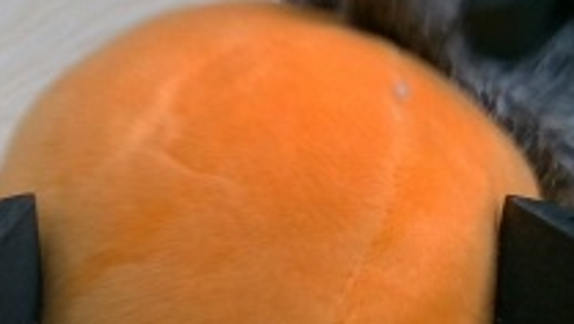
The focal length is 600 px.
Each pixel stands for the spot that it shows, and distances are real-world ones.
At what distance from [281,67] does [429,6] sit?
0.036 metres

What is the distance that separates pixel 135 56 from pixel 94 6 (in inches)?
7.78

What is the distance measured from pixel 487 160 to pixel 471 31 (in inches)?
1.31

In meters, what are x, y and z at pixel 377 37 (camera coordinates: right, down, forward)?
(0.018, -0.025, 0.125)

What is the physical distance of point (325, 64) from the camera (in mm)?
112

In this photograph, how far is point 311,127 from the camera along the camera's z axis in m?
0.093

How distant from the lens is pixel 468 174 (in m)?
0.098

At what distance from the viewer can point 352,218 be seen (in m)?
0.102

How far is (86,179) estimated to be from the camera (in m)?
0.091

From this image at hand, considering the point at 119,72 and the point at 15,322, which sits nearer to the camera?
the point at 15,322

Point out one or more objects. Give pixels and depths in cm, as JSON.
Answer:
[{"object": "ball", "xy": [265, 218], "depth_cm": 8.7}]

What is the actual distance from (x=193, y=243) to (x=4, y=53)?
0.197 m

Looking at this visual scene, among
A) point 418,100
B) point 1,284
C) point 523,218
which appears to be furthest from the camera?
point 418,100

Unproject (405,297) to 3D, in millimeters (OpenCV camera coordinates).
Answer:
(17, 20, 88)

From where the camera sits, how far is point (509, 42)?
12.5 cm

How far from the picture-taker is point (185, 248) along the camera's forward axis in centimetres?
8.5

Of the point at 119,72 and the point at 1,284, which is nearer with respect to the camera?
the point at 1,284

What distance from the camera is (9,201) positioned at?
0.086m
